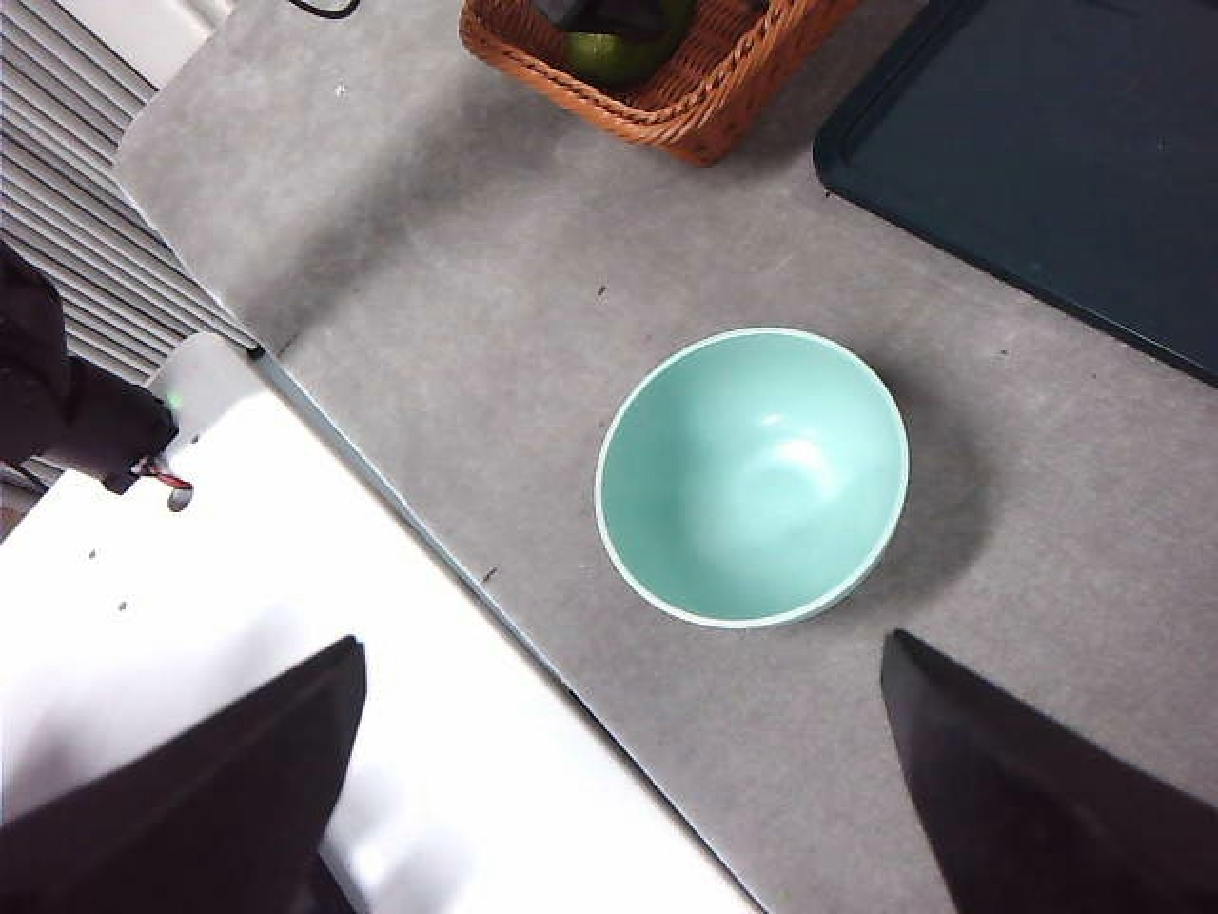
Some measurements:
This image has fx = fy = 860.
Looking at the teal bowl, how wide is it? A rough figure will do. Around 0.12 metres.
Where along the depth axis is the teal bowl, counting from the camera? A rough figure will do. Around 0.37 metres.
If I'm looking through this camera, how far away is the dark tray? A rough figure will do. Around 0.38 metres.
